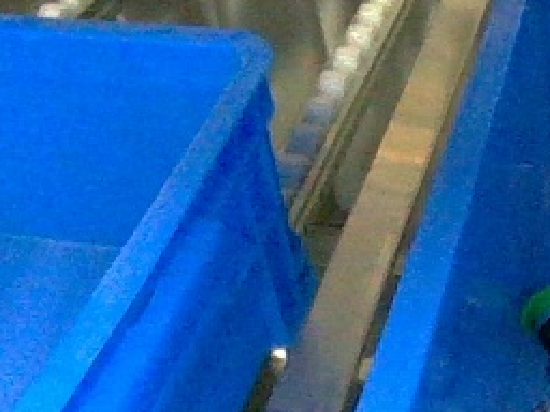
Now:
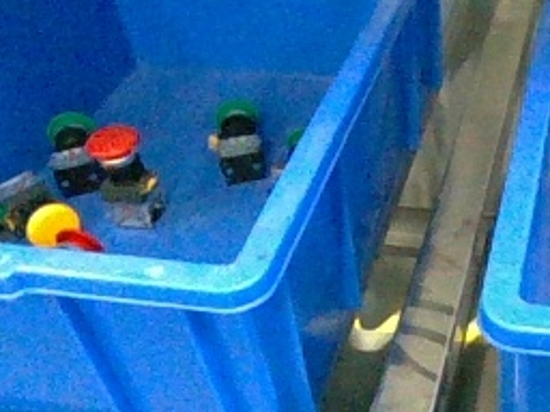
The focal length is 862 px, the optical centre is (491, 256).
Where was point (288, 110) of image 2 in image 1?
hidden
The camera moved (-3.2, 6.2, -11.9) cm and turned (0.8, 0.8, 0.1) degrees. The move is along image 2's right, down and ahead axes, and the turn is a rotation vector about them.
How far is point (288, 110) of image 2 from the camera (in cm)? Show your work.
In image 1: hidden, so can't triangulate
Estimated depth ~ 80.0 cm
